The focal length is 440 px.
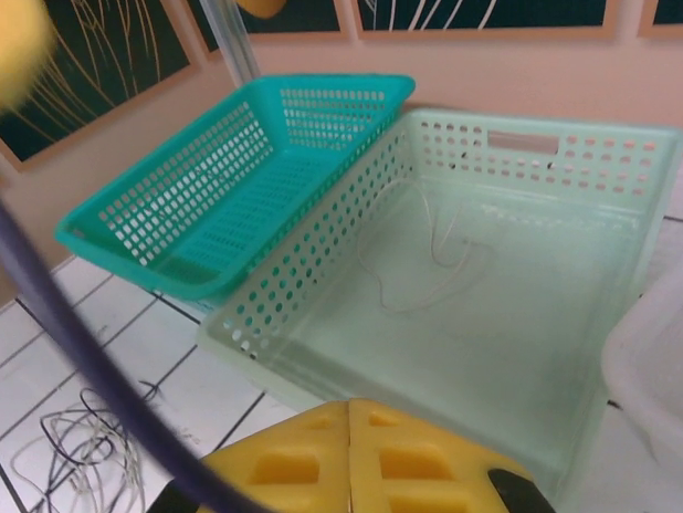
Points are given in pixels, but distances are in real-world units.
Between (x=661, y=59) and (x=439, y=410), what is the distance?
409 mm

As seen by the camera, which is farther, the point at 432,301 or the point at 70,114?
the point at 70,114

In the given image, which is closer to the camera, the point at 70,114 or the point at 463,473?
the point at 463,473

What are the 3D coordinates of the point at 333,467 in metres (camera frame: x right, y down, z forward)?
(-0.001, 0.031, 0.064)

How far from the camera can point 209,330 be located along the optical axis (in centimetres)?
31.9

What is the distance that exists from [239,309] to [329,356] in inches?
3.47

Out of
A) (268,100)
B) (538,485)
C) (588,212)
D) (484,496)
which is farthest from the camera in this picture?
(268,100)

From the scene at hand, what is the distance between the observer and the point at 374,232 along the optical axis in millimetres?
468

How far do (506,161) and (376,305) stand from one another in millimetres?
203

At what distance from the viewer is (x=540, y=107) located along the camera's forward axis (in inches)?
21.10

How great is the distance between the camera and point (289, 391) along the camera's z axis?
0.263 m

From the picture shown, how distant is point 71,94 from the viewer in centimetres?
62.2

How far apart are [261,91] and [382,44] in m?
0.183

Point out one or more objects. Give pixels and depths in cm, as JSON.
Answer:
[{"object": "light green basket", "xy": [561, 143], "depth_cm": 40.0}]

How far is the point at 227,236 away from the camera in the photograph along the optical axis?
21.04 inches

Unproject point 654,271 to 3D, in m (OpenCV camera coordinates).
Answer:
(0.254, 0.012, 0.350)

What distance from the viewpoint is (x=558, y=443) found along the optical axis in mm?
277

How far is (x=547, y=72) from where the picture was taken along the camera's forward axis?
1.654 feet
